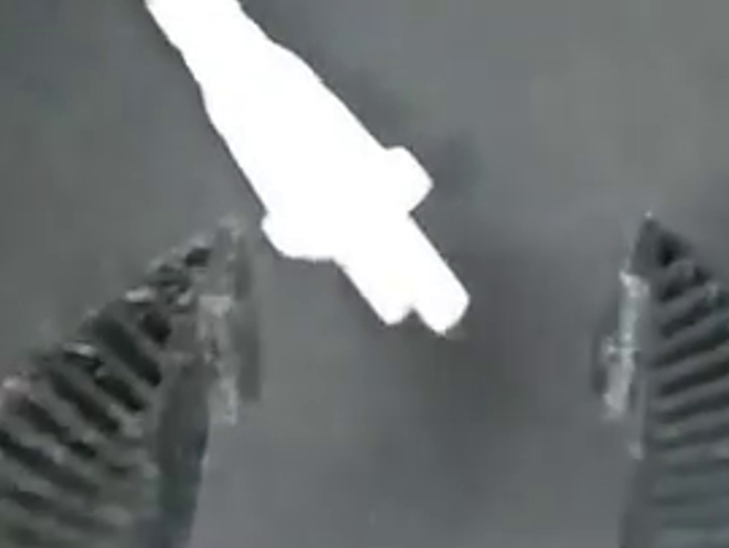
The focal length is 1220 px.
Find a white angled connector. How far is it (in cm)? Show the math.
Pixel: (338, 193)
Edges: (154, 20), (463, 314)
Apparent size = √((463 - 154)² + (314 - 20)²) = 427 px
True size ≈ 5.6 cm
Distance = focal length × true size / apparent size = 1220 × 5.6 / 427 = 16.0 cm
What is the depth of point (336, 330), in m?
0.166
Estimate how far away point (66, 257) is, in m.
0.161
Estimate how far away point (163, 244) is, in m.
0.161
